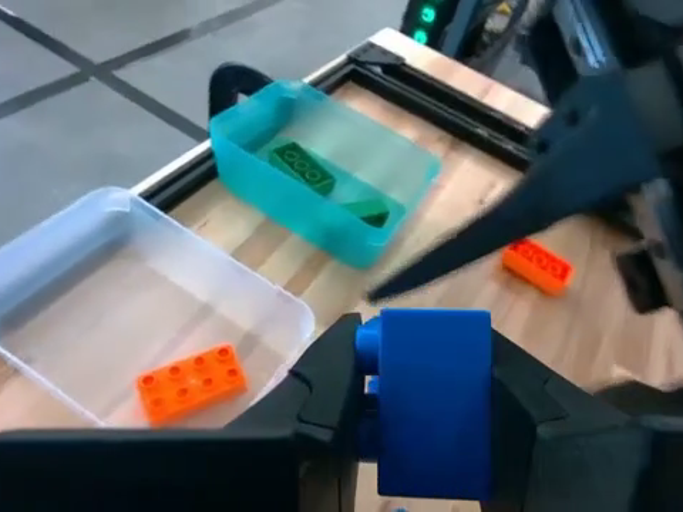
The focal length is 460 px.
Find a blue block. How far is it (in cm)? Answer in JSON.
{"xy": [437, 340], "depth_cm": 7.9}
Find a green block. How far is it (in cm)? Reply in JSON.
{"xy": [290, 158], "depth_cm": 46.0}
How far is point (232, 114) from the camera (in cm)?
41.4
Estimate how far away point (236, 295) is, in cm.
34.0
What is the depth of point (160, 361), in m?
0.325
